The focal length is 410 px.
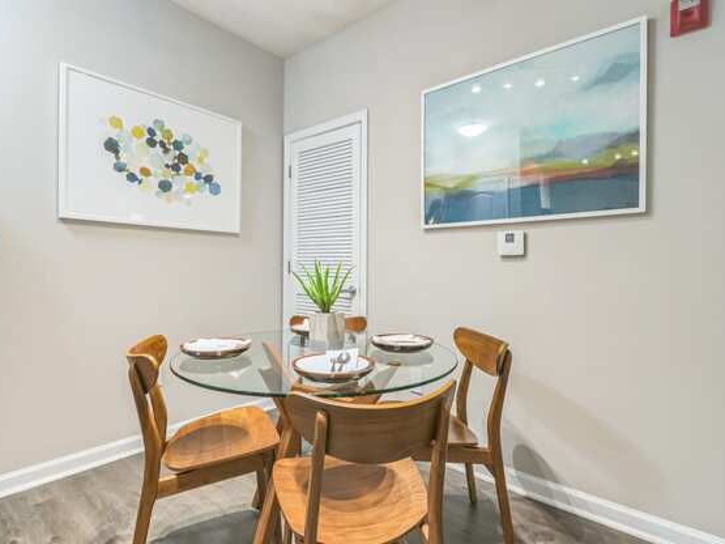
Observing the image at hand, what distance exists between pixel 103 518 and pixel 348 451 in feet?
5.05

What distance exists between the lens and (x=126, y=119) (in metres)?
2.45

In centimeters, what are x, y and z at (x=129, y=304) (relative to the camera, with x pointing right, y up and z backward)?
(-139, -19, -252)

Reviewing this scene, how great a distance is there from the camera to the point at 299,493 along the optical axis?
1.24m

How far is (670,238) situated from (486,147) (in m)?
0.94

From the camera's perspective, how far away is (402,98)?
100 inches

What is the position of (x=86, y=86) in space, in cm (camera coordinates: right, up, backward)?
(-149, 100, -229)

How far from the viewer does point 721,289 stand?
154 centimetres

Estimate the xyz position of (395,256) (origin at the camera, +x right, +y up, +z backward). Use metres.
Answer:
(0.21, 0.10, -2.61)

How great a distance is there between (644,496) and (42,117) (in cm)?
335

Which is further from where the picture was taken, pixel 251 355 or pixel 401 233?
pixel 401 233

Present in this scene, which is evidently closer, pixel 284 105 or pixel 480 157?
pixel 480 157

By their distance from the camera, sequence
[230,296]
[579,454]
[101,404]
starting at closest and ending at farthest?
[579,454], [101,404], [230,296]

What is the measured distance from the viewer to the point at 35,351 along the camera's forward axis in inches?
85.7

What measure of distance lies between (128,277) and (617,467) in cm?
274

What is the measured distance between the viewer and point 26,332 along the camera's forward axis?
2.15 m

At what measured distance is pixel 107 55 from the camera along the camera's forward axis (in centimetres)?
239

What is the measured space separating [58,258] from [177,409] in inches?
46.6

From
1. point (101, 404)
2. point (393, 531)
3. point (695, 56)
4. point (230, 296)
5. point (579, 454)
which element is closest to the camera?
point (393, 531)

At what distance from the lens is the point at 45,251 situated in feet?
7.19

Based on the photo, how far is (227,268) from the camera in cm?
301

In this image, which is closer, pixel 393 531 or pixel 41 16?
pixel 393 531

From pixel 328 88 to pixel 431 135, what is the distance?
104cm
